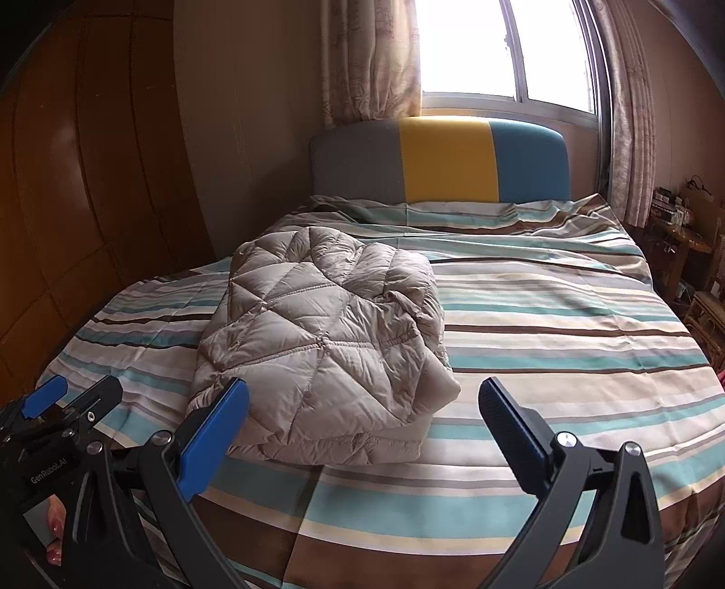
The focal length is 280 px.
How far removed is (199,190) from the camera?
1.518 metres

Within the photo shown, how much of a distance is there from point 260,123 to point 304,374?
4.953ft

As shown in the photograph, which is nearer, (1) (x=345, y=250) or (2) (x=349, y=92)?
(1) (x=345, y=250)

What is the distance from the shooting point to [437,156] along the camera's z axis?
37.11 inches

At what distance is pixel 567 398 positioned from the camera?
0.251 meters

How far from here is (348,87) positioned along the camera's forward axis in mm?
922

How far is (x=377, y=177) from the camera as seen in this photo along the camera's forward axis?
1.017m

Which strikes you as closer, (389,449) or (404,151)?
(389,449)

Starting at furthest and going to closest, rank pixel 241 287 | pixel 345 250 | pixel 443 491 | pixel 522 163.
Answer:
pixel 522 163
pixel 345 250
pixel 241 287
pixel 443 491

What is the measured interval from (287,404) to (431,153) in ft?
3.364

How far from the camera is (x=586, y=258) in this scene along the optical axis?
608 millimetres

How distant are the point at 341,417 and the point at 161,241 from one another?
1636mm

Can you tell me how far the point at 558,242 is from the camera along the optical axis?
69.4cm

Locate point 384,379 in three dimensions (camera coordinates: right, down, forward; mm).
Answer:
(21, 74, 261)

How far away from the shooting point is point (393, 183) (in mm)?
1012

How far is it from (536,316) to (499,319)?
2.66 inches

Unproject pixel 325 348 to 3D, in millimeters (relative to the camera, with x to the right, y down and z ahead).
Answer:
(-37, 45, 272)
